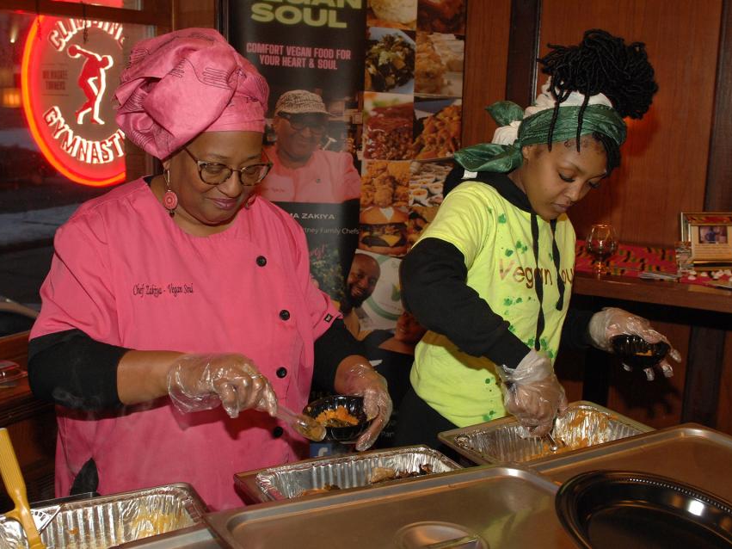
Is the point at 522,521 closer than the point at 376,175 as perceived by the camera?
Yes

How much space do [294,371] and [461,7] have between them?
2.27 metres

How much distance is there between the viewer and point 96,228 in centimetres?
149

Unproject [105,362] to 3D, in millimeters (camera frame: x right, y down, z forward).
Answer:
(-491, 166, 1379)

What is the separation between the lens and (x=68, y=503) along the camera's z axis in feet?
4.10

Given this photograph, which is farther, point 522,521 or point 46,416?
point 46,416

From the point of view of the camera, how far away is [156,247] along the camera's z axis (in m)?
1.56

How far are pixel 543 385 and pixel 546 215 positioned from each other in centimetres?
48

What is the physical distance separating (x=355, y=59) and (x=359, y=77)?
72 mm

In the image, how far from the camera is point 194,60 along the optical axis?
1466 millimetres

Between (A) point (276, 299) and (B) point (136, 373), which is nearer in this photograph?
(B) point (136, 373)

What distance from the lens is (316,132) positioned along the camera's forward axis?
9.78ft

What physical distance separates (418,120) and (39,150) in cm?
157

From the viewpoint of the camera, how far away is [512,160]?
1.79 m

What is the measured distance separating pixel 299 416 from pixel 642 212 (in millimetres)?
2630

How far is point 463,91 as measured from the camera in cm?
355

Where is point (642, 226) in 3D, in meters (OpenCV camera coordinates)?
(1.35, -0.23, 3.56)

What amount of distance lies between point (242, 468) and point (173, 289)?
1.40 feet

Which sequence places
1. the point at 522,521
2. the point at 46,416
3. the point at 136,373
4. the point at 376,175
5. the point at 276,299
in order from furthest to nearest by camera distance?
1. the point at 376,175
2. the point at 46,416
3. the point at 276,299
4. the point at 136,373
5. the point at 522,521

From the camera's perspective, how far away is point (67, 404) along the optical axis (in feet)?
4.62

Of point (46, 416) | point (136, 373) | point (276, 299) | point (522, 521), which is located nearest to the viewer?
point (522, 521)

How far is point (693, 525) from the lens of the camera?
1.13 meters

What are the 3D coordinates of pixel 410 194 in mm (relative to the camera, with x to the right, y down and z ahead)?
(201, -361, 3274)
